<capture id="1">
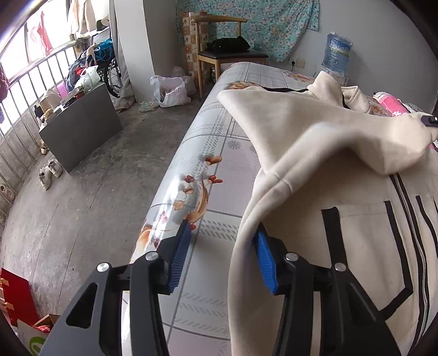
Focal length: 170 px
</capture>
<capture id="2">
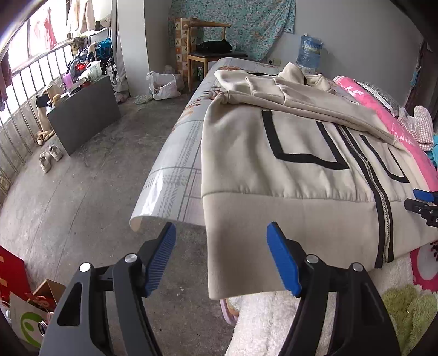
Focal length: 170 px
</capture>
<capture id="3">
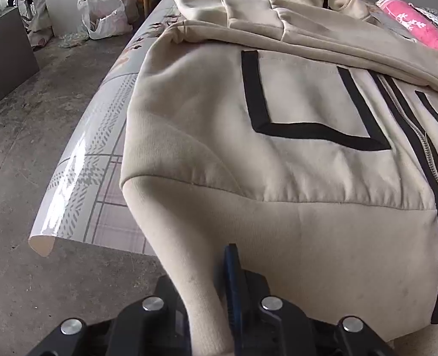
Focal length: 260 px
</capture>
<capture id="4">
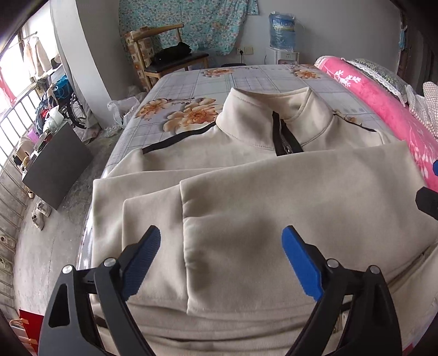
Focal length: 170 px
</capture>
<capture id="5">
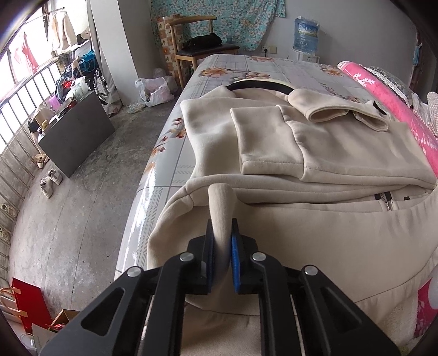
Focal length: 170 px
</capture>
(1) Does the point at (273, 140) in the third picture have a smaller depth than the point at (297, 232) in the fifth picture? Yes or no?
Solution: no
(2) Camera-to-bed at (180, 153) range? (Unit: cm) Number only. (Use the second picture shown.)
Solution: 19.8
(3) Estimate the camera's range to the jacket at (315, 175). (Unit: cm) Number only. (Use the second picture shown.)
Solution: 17.2
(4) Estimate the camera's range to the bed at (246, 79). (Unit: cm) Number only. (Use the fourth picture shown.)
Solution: 37.5
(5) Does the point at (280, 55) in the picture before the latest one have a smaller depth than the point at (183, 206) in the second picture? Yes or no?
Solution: no
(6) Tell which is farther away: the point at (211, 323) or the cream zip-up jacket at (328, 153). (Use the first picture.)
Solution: cream zip-up jacket at (328, 153)
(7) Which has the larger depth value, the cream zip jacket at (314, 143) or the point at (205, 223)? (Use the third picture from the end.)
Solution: cream zip jacket at (314, 143)
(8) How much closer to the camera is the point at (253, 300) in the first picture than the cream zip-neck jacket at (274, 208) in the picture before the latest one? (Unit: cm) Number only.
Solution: 5.8
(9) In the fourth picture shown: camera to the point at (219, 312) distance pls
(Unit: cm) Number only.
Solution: 9.6
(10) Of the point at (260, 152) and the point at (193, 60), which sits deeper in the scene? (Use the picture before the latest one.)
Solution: point at (193, 60)
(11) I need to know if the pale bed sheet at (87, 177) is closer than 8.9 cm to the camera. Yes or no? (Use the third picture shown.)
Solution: no
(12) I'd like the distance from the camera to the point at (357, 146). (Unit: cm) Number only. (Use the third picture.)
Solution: 17.8
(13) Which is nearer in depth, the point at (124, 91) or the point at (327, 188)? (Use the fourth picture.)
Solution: point at (327, 188)
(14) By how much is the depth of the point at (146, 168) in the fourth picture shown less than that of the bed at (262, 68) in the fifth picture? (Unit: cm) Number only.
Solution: 19.7
